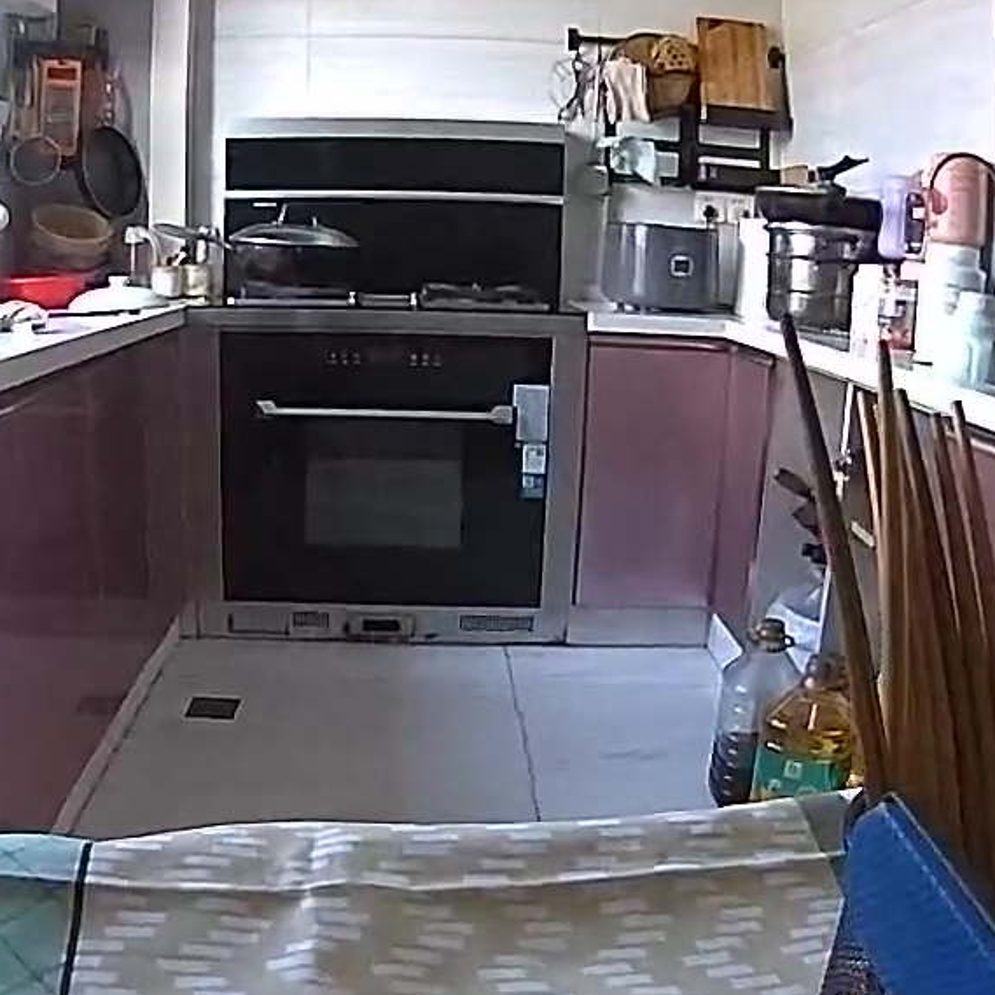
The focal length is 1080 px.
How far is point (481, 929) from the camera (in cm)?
34.2
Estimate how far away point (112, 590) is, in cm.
192.6
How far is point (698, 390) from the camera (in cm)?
240.8
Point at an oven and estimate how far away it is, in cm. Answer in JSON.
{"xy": [397, 462], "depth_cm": 245.8}
